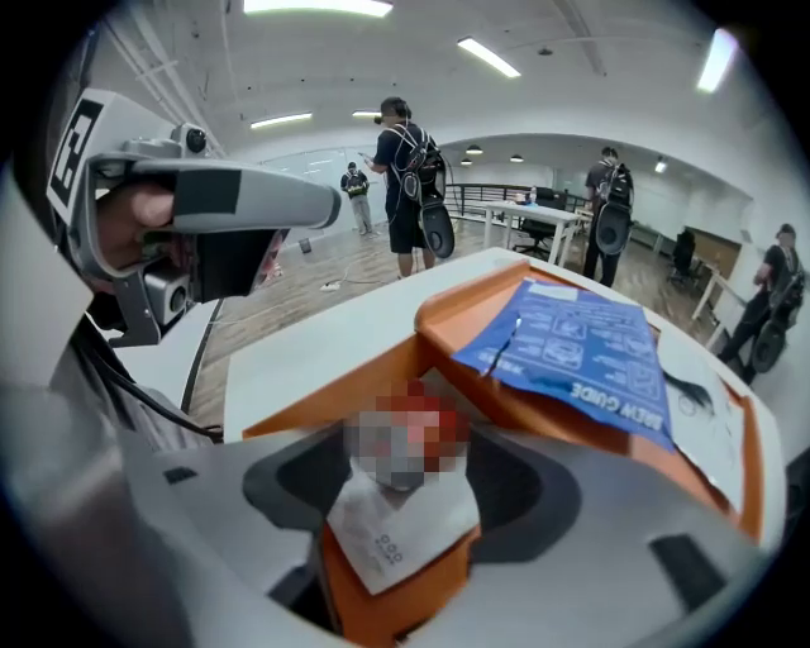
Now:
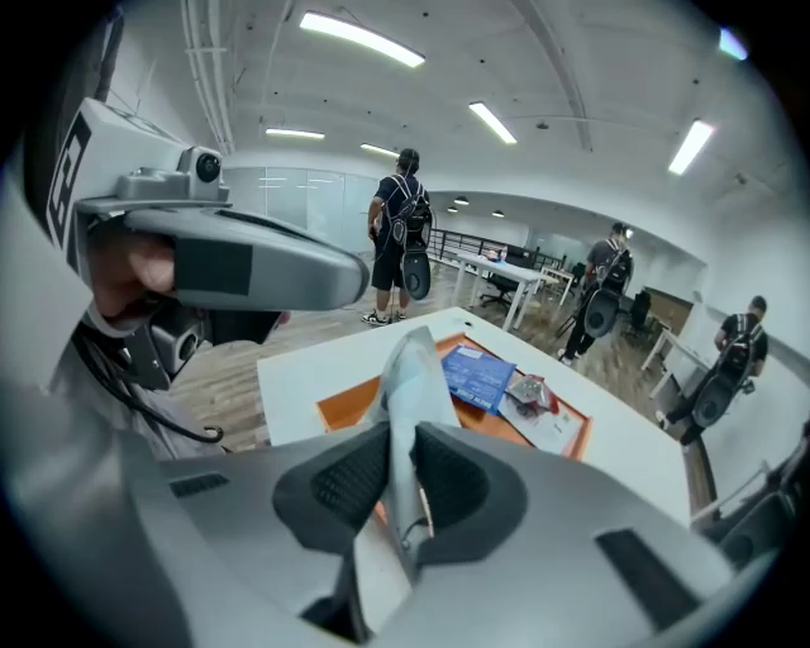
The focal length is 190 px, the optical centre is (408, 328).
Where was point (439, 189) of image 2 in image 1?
[448, 141]
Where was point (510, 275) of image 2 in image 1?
[544, 217]
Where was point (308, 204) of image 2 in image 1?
hidden
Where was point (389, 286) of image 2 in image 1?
[410, 249]
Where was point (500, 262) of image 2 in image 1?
[530, 204]
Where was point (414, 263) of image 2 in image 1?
[433, 220]
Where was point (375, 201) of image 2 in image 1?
[378, 159]
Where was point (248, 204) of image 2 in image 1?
hidden
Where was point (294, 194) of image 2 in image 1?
hidden
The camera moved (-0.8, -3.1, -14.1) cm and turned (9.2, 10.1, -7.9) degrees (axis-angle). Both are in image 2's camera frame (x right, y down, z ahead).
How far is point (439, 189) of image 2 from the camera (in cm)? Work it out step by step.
In image 1: (448, 141)
Lens distortion: too large to triangulate
Depth ≈ 463.3 cm
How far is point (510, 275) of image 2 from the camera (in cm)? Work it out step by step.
In image 1: (544, 217)
Lens distortion: too large to triangulate
Depth ≈ 175.9 cm
